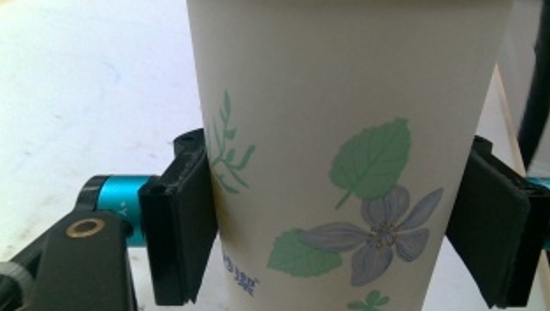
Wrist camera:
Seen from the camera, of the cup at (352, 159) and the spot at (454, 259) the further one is the spot at (454, 259).
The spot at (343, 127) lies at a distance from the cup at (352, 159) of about 0.6 centimeters.
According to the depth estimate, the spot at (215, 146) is 8.2 centimeters from the camera.
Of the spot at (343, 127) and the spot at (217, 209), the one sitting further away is the spot at (217, 209).
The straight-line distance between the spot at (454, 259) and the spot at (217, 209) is 15.5 centimeters.
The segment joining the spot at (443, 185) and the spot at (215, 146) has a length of 4.8 centimeters.
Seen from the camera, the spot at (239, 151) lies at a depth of 7.5 centimeters.
